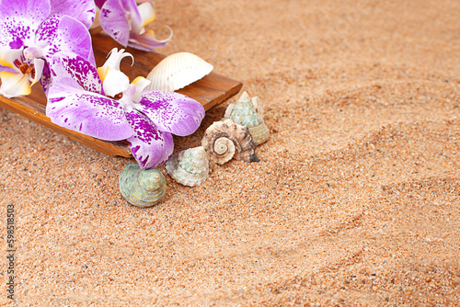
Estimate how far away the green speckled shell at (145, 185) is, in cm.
52.4
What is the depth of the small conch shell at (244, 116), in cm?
55.8
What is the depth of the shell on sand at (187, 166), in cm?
53.9
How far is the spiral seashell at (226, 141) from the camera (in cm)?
54.7
